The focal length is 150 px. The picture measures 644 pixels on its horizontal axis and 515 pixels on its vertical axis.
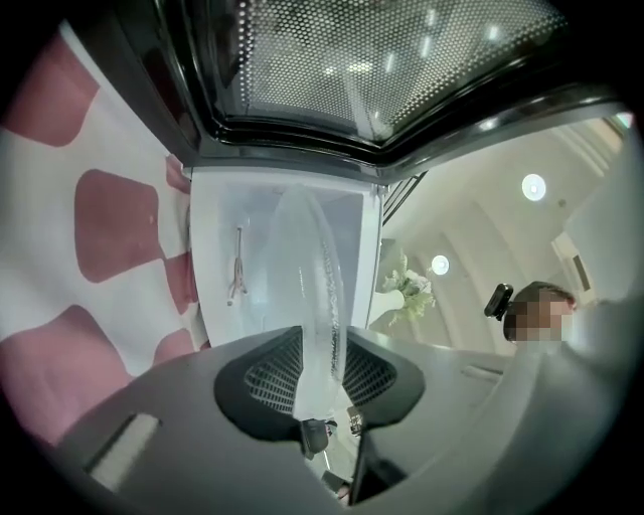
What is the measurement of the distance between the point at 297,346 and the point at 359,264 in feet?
0.455

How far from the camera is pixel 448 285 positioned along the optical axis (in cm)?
333.9

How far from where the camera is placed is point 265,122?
3.56 inches

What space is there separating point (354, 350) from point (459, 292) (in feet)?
15.490

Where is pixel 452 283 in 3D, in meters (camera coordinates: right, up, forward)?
(3.521, -0.724, 3.234)

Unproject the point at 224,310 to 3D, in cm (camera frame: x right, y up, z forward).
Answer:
(-11.7, -6.8, 16.6)

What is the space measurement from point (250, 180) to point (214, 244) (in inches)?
3.15

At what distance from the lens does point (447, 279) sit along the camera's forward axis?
3.369 meters

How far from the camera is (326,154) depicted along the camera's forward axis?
11.9 cm

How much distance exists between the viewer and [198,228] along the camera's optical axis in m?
0.138

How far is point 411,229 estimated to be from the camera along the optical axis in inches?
150.30

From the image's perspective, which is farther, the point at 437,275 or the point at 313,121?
the point at 437,275

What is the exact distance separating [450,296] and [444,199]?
2.501 m

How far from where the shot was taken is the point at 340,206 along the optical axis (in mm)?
209

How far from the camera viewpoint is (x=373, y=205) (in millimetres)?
196

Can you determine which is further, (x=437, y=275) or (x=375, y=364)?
(x=437, y=275)

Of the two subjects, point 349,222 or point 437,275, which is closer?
point 349,222

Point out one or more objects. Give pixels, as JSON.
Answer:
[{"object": "plate", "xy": [316, 292]}]
